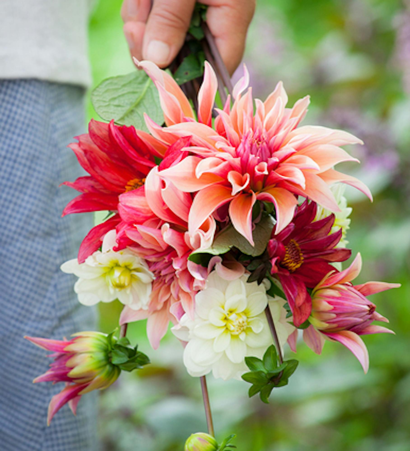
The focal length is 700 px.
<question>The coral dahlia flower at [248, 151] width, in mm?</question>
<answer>141 mm</answer>
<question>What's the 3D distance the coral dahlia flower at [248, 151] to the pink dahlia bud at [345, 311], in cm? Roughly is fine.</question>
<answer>11 cm</answer>
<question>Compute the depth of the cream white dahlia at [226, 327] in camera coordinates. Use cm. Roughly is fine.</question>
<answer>43 cm</answer>
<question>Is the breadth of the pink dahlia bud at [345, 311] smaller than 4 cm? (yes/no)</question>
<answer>no</answer>
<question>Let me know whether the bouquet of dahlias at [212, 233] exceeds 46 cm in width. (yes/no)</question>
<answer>no</answer>
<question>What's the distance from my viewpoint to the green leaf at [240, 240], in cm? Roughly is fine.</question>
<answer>42 cm</answer>
